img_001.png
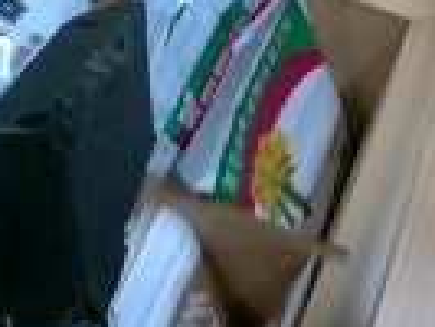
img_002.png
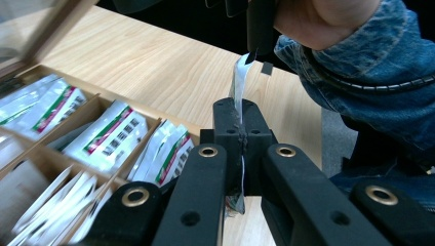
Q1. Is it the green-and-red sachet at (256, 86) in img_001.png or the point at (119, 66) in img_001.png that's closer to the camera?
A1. the point at (119, 66) in img_001.png

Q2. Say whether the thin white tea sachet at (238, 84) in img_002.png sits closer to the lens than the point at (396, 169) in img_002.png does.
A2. yes

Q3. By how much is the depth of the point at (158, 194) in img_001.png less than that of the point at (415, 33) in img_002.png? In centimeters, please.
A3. 4.8cm

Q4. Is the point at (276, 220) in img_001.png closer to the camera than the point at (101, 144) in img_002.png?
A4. yes

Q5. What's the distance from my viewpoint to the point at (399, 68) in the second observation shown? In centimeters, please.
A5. 20.3cm

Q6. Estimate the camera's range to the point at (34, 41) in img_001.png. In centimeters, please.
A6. 17.1cm

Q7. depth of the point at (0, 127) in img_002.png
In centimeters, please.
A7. 17.8cm

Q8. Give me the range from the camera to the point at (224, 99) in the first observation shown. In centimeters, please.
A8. 15.8cm

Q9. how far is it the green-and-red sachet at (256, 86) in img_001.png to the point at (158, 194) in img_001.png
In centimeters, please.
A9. 3.5cm

